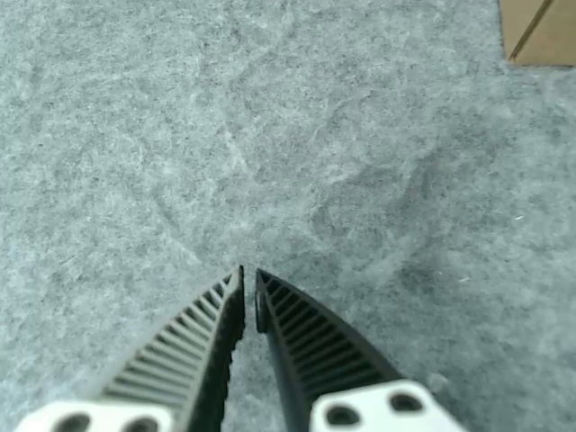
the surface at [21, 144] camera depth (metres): 0.202
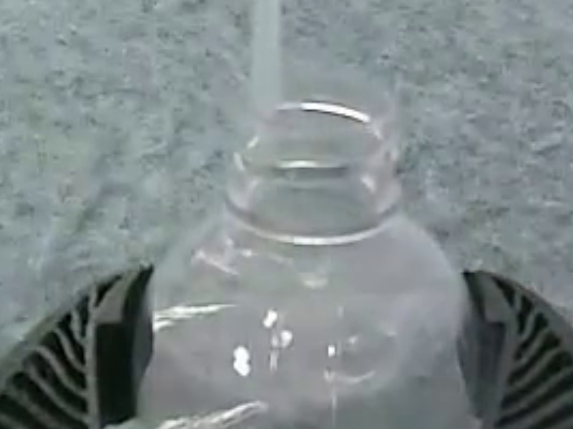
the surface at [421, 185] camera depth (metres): 0.290
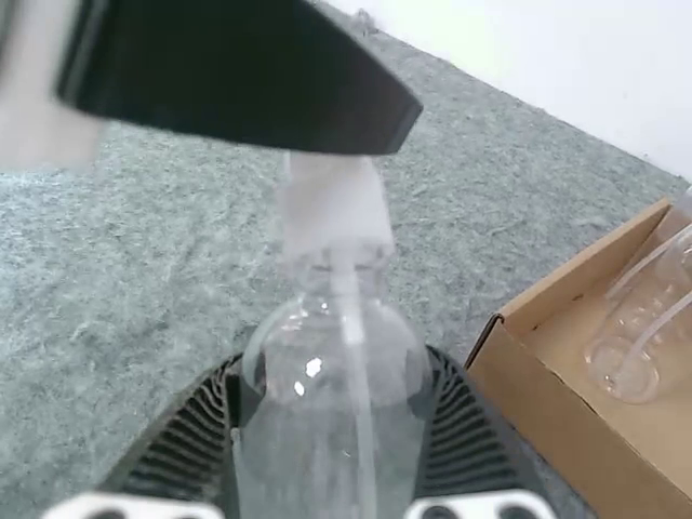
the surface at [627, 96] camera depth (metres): 0.399
